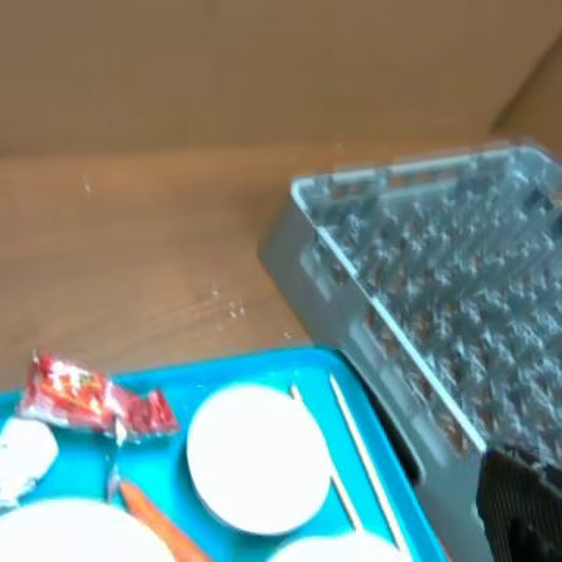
To centre the red wrapper by extending the frame, which side should I extend, left or right?
Left.

Would it be wrong to say the gripper is to the right of the red wrapper in the wrist camera image?
No.

